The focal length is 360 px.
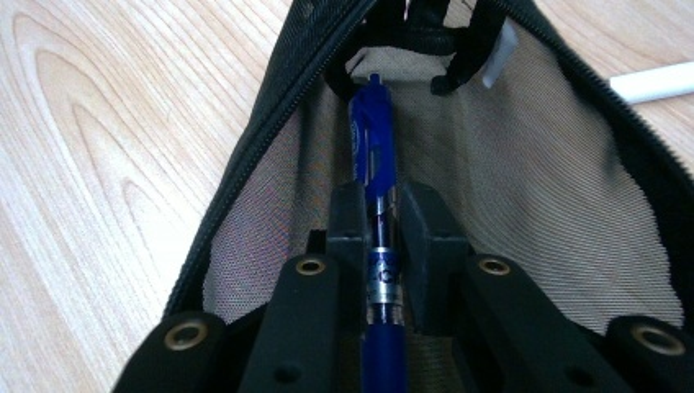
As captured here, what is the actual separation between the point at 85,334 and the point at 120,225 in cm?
4.3

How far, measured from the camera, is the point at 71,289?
14.0 centimetres

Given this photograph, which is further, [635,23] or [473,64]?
[635,23]

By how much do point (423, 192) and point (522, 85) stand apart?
0.10 m

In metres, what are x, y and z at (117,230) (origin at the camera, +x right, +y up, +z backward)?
(-0.095, -0.014, -0.146)

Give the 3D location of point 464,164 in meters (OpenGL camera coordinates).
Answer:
(0.049, 0.013, -0.149)

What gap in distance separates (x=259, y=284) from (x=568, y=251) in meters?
0.12

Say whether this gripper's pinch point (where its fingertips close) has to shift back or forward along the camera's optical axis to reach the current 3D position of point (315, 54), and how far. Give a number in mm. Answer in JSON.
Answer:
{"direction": "back", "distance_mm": 39}

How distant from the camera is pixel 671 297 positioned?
12.5 cm

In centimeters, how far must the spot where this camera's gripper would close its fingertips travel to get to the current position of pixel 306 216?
3.8

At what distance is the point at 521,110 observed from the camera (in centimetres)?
15.5

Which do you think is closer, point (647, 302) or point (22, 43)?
point (647, 302)

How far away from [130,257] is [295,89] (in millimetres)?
113

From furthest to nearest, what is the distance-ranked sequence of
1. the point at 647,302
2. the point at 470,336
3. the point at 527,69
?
the point at 527,69
the point at 647,302
the point at 470,336

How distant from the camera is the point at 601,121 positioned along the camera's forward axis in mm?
153

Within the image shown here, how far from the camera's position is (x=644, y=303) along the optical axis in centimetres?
13.1

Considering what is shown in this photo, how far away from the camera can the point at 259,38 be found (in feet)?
0.56

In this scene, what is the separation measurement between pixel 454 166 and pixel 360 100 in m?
0.05

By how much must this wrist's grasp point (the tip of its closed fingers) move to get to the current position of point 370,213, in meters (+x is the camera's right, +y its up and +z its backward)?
(-0.002, 0.001, 0.006)

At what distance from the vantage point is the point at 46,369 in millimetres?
132

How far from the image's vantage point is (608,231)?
0.14 meters

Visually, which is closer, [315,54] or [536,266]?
[315,54]

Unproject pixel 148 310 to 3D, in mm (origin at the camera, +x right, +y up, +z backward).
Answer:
(-77, -44, -136)

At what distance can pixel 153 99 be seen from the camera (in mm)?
164

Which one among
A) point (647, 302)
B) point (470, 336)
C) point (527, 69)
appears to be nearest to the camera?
point (470, 336)

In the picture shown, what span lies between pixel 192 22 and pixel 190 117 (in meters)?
0.05

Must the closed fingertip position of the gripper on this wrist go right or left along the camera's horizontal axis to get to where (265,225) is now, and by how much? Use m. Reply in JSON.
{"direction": "left", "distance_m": 0.039}
